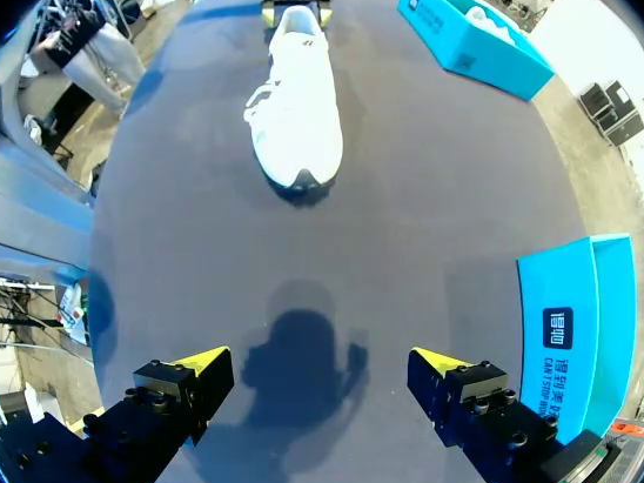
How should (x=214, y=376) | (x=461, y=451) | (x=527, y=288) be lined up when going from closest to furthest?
(x=214, y=376), (x=461, y=451), (x=527, y=288)

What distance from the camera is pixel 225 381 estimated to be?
0.296ft

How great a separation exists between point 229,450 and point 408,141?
1.561 ft

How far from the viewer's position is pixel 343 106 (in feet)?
1.078

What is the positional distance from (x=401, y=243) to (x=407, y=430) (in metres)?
0.234

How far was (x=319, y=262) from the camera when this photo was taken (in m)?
0.269

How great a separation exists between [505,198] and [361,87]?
11.49 inches

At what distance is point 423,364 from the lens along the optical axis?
0.087 metres

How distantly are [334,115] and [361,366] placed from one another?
11.05 inches

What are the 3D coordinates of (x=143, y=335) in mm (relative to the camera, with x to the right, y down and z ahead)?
(-221, 111, 231)

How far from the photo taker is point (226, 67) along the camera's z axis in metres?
0.345

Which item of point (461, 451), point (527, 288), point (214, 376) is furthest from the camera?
point (527, 288)

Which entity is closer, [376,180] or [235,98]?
[376,180]

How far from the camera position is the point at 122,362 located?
21.7cm

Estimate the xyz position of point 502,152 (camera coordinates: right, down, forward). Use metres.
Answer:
(0.324, -0.170, 0.340)

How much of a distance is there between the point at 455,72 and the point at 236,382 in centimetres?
67.4

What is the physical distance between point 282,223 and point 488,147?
369 mm

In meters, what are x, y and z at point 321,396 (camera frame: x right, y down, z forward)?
(-0.001, 0.169, 0.232)

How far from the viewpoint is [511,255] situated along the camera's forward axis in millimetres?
290

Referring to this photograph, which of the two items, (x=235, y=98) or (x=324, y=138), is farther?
(x=235, y=98)

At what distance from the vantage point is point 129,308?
0.237 meters

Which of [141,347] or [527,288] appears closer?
[141,347]

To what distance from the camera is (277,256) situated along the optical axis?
0.268m
